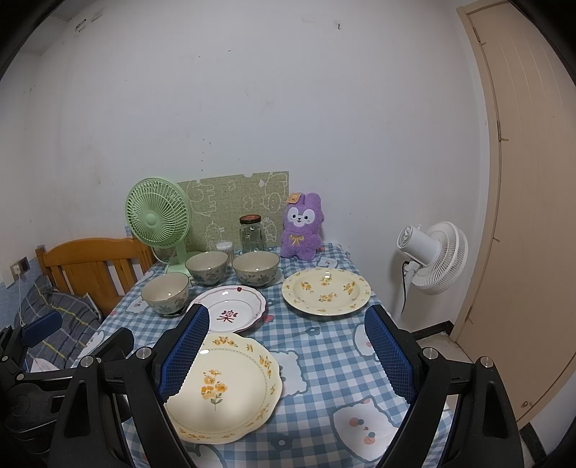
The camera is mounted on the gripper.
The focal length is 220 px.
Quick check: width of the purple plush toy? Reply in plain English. The purple plush toy is roughly 12.0 cm across.
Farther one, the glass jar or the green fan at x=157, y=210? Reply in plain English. Between the green fan at x=157, y=210 and the glass jar, the one that lies farther from the camera is the glass jar.
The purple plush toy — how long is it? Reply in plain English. A ruler laid along the purple plush toy would read about 21.8 cm.
